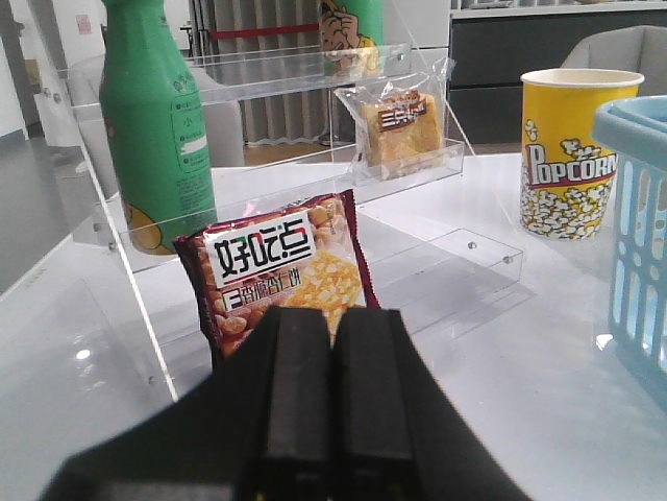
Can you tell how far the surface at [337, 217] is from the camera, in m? 0.393 m
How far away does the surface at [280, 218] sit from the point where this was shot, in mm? 366 mm
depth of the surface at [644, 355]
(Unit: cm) 36.1 cm
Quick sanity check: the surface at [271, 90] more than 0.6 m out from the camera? Nope
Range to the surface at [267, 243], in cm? 35.9 cm
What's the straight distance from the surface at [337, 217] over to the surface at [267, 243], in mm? 63 mm
